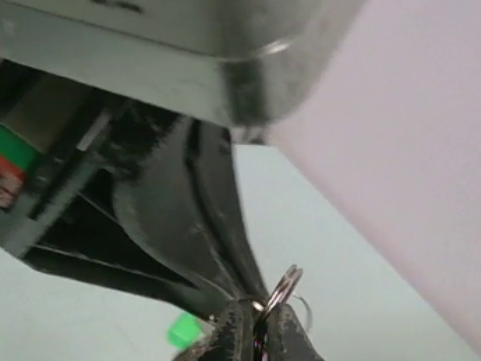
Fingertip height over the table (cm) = 27.9
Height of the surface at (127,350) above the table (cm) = 0.0
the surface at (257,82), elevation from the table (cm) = 35.3
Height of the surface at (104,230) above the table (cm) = 27.1
